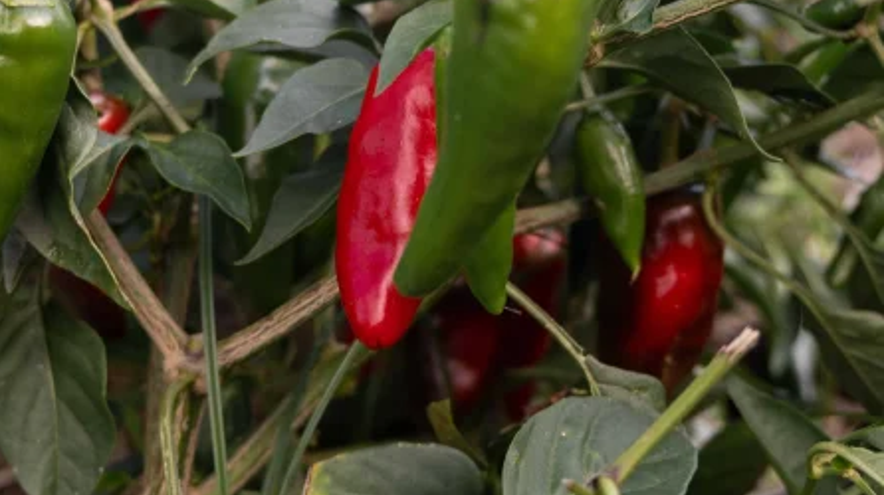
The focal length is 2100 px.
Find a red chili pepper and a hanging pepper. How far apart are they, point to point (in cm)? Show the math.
Red chili pepper: pixel (383, 200), depth: about 64.7 cm
Hanging pepper: pixel (502, 72), depth: about 51.7 cm
Gap in the image plane: about 3.4 cm
Depth gap = 64.7 - 51.7 = 13.0 cm
Distance = sqrt(gap in the image plane^2 + depth gap^2) = sqrt(3.4^2 + 13.0^2) = 13.4 cm
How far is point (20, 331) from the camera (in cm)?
72.8
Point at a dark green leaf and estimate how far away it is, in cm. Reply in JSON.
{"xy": [48, 408], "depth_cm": 72.1}
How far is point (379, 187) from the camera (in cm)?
64.8
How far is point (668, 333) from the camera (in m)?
0.77
